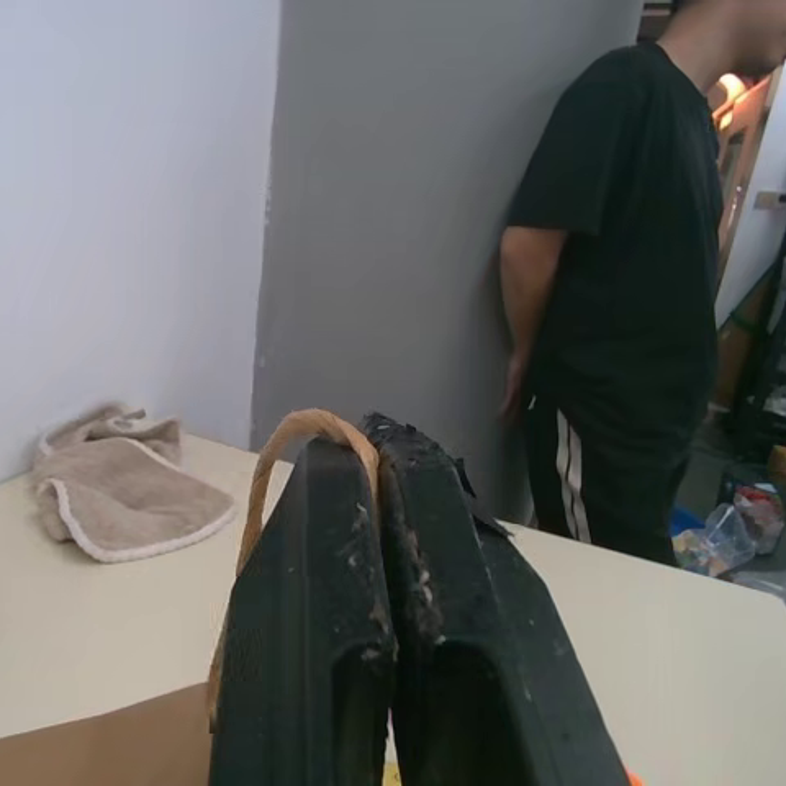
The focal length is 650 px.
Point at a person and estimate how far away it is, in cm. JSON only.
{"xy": [609, 279], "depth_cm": 87.8}
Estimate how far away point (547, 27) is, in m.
0.854
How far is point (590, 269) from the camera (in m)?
0.887
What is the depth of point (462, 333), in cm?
98.6
